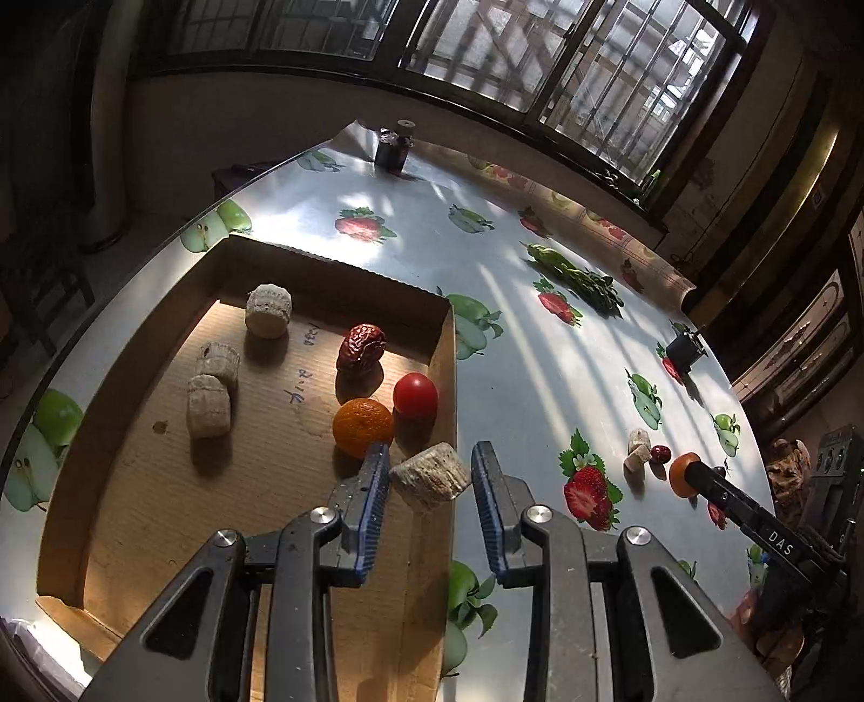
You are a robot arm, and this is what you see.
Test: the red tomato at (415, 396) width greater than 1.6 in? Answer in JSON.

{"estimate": false}

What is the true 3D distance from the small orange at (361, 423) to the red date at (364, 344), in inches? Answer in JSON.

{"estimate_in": 2.5}

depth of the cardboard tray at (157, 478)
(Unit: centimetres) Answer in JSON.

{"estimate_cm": 13.5}

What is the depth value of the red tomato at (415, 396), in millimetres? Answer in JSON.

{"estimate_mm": 215}

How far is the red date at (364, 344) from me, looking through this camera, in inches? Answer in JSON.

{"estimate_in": 8.8}

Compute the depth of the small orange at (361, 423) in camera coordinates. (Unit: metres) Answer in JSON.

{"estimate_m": 0.180}

